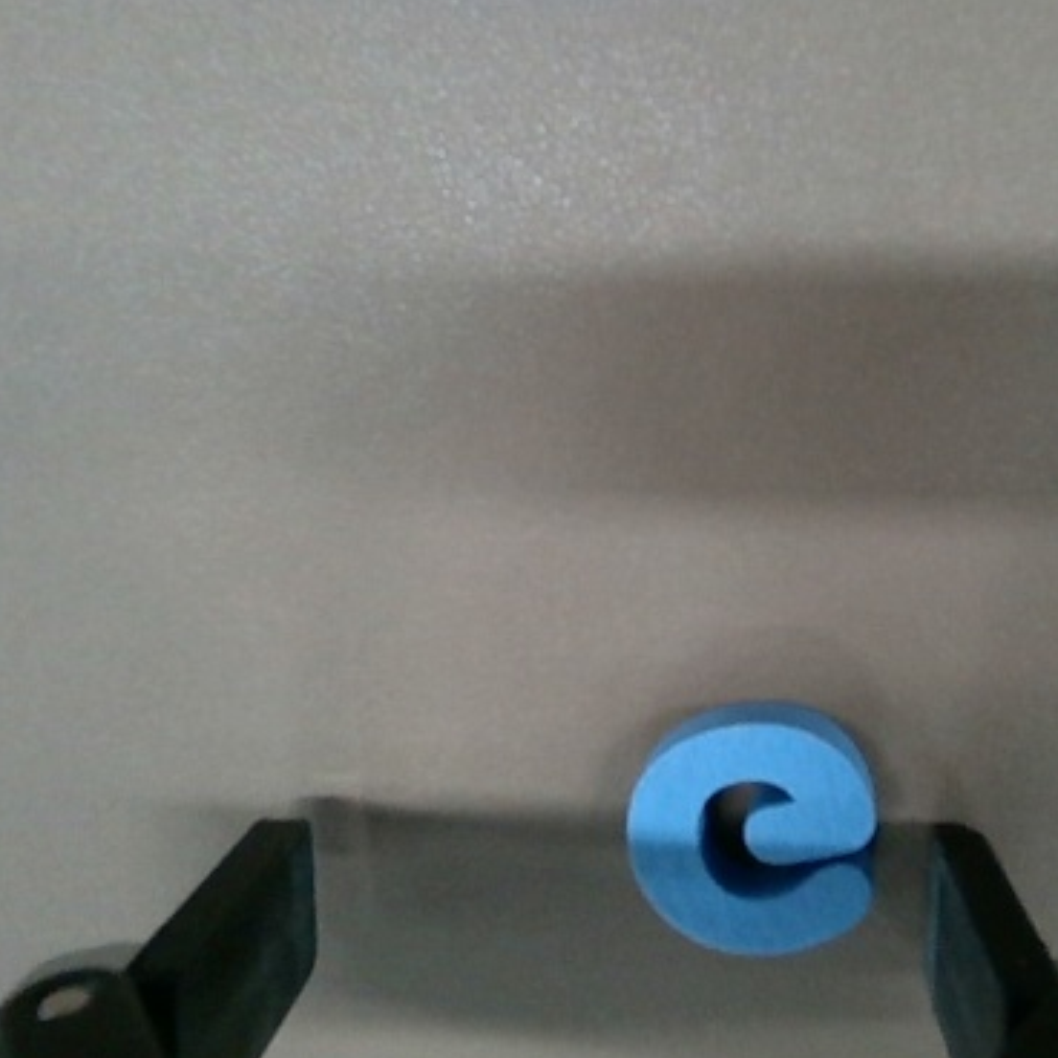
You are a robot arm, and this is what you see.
From this photo, how wide is the blue letter at column 792, row 892? Roughly is fine.
Answer: I'd put it at 31 millimetres.
